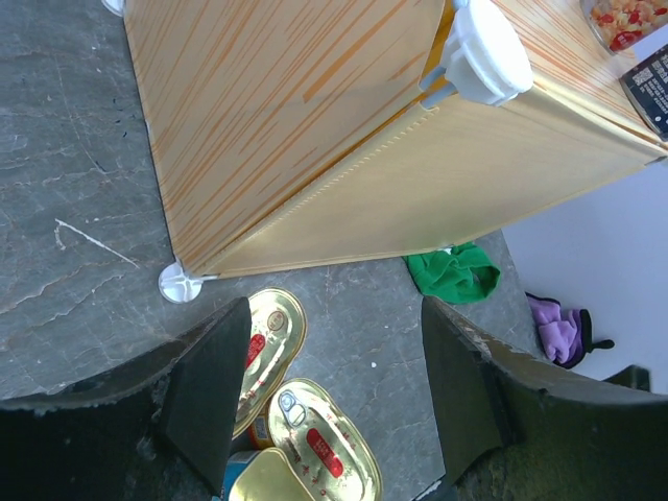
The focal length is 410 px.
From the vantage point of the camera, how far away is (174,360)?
8.7 centimetres

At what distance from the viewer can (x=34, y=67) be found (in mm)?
339

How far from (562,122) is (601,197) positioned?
2.038 feet

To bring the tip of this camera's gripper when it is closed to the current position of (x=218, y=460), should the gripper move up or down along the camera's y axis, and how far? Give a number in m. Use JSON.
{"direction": "down", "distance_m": 0.036}

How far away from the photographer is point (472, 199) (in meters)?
0.353

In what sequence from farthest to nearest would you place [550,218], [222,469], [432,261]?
1. [550,218]
2. [432,261]
3. [222,469]

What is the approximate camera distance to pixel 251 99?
0.249m

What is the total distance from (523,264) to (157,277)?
730 mm

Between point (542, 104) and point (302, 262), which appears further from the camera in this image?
point (302, 262)

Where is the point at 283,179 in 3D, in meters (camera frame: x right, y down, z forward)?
(-0.032, -0.040, 0.231)

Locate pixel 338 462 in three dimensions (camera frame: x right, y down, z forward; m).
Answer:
(-0.002, 0.186, 0.354)

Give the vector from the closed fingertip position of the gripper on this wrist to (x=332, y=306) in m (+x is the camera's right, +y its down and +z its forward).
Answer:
(-0.007, 0.045, 0.316)

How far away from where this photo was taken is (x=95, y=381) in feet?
0.247

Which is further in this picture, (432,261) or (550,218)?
(550,218)

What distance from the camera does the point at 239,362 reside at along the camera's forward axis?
0.422 feet

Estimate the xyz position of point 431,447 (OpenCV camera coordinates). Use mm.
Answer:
(110, 239, 491)

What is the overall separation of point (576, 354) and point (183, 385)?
856mm

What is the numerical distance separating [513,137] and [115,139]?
33.1 cm

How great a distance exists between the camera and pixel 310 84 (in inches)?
8.10

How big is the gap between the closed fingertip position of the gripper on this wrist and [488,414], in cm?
7.7

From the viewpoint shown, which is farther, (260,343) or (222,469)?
(260,343)

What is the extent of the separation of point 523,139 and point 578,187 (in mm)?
250

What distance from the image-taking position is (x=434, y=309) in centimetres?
12.6

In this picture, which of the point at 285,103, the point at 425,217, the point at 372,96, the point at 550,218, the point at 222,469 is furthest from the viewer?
the point at 550,218

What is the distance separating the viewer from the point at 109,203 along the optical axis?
34.1 centimetres

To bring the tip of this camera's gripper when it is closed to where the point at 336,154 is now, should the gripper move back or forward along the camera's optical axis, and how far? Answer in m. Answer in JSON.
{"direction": "forward", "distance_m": 0.047}

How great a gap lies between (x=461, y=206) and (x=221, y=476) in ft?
1.012
